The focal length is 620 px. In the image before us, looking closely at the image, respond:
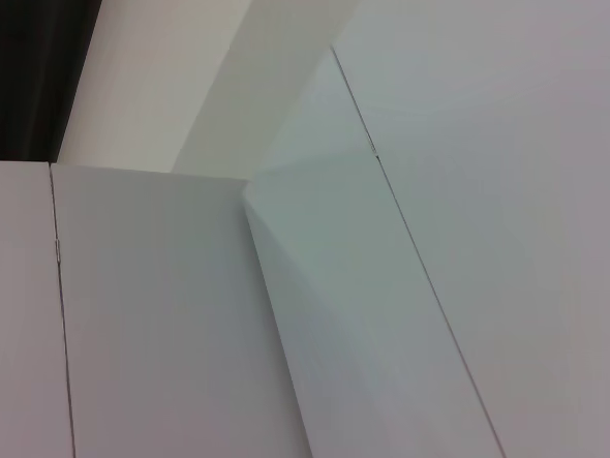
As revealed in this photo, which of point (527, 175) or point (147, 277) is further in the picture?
point (147, 277)

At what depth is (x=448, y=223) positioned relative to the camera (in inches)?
30.94

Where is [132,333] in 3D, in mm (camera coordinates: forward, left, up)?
(1022, 280, -170)

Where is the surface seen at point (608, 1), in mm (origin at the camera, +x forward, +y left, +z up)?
(609, -291, 219)

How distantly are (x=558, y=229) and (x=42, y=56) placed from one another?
2887mm

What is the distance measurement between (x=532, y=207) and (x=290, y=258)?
520 mm

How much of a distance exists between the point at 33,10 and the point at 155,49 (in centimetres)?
138.5

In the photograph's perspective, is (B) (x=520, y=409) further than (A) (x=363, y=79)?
No

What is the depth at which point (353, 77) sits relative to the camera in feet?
3.10

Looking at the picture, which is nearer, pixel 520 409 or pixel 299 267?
pixel 520 409

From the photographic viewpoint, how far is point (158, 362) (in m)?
1.01

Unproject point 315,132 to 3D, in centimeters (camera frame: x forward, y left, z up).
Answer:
(103.7, -1.8, 15.9)

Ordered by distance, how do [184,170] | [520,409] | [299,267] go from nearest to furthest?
[520,409] < [299,267] < [184,170]

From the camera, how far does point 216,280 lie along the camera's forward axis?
1.16 meters

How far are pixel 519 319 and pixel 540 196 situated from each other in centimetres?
13.6

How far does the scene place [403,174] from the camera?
2.807ft

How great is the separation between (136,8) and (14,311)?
1563 mm

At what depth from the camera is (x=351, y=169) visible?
0.96 m

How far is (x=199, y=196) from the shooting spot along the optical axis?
1244 millimetres

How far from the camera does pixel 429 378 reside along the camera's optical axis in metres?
0.81

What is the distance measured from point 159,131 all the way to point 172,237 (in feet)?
2.98

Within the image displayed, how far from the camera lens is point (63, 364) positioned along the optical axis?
0.94m

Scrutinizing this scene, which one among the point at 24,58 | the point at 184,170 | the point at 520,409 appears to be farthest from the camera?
the point at 24,58
